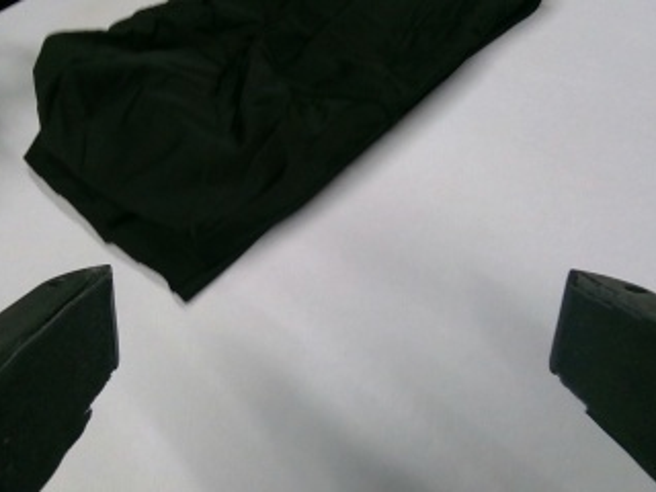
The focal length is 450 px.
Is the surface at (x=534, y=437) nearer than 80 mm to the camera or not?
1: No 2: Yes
1
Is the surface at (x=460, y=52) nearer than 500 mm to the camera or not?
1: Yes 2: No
1
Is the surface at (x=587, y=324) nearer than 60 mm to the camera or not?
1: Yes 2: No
2
